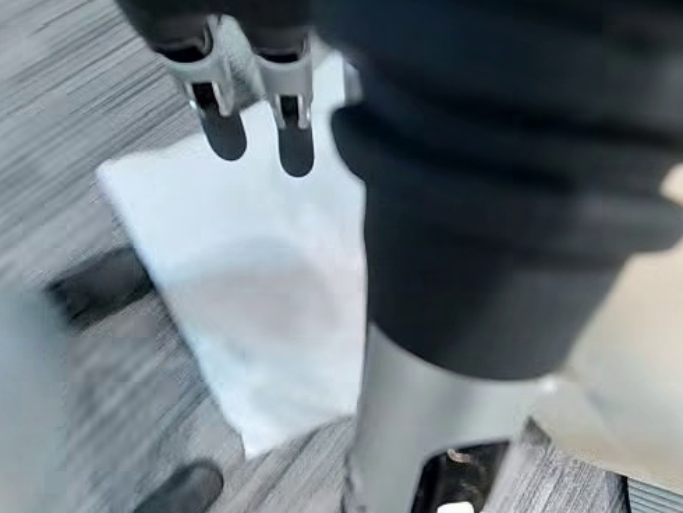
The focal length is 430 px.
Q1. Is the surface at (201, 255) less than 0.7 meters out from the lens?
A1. yes

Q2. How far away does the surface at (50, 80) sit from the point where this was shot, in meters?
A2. 0.603 meters

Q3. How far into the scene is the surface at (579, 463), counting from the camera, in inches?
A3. 30.0 inches

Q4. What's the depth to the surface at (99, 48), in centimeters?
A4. 63.2 centimeters

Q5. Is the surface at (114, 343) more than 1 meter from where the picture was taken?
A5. no

